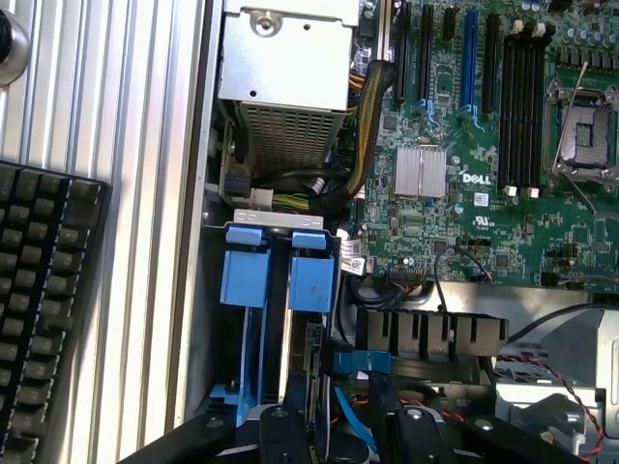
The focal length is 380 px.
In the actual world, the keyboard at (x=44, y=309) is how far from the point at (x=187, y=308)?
19.8cm
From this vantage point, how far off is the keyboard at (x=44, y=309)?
29.2cm
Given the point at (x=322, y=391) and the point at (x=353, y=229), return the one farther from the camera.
the point at (x=353, y=229)
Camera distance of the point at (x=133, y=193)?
33.6cm
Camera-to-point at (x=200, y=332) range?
19.5cm
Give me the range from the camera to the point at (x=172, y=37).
34.5cm
